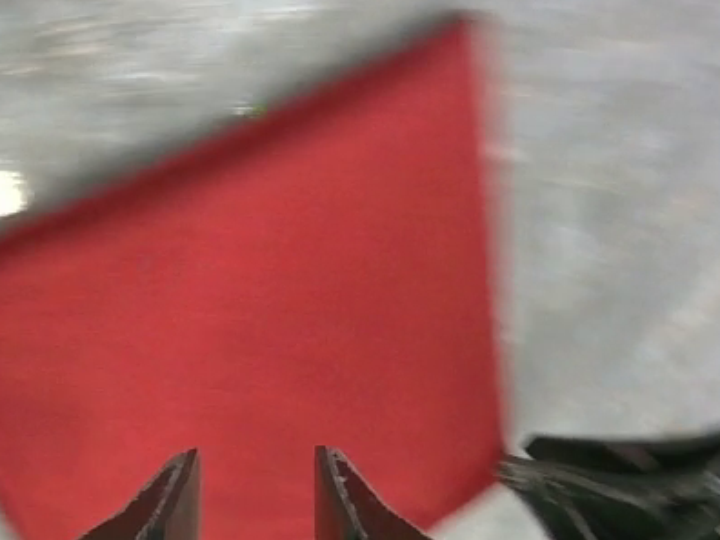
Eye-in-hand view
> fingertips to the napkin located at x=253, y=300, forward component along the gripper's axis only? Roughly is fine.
Approximately 12 centimeters
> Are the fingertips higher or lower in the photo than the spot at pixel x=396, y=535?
Higher
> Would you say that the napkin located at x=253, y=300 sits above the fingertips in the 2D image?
Yes
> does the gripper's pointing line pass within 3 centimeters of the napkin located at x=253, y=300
No
